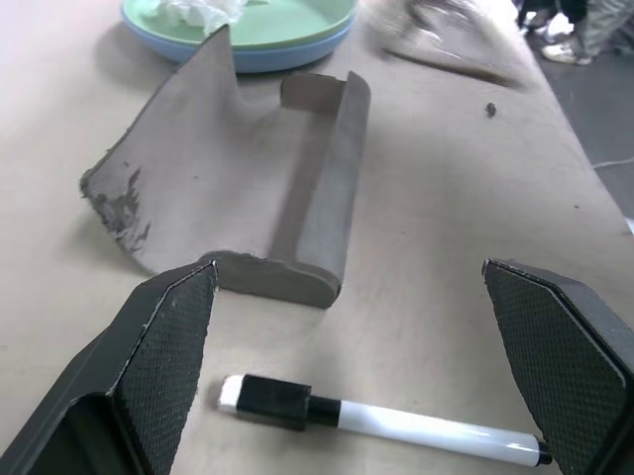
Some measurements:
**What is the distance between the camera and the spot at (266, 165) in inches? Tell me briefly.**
Maybe 8.4 in.

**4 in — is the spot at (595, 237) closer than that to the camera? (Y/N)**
N

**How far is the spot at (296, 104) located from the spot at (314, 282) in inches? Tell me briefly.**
Close to 5.7 in.

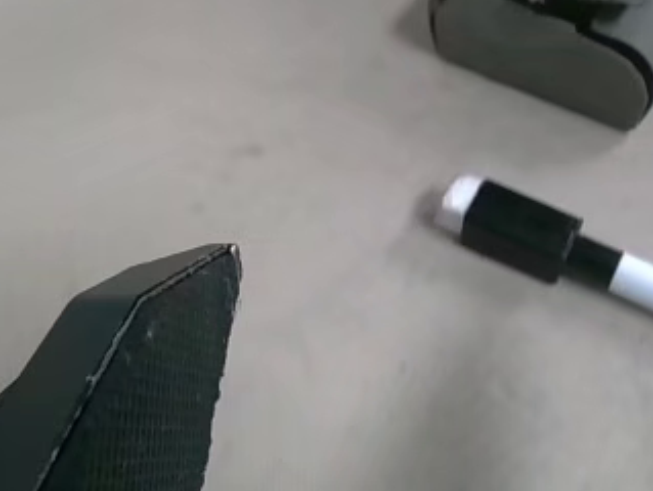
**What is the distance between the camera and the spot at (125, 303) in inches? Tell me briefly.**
Maybe 3.1 in.

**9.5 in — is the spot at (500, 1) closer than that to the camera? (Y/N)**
Y

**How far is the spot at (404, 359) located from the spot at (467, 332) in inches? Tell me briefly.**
Close to 0.5 in.

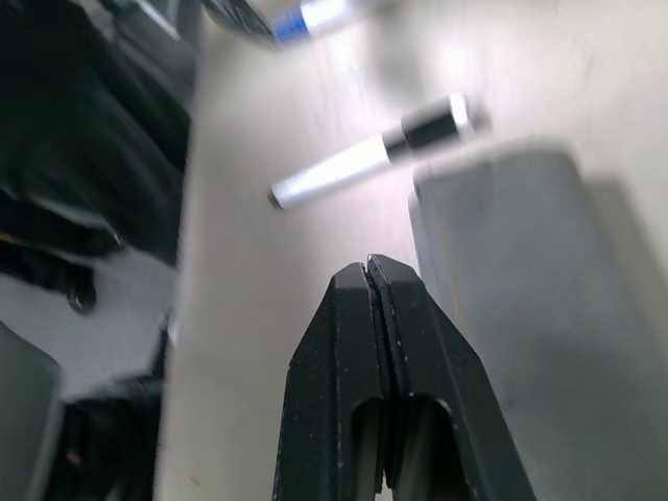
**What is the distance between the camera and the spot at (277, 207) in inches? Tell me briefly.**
Maybe 9.2 in.

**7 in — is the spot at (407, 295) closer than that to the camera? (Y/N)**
Y

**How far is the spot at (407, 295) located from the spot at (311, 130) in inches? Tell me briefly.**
Close to 7.6 in.

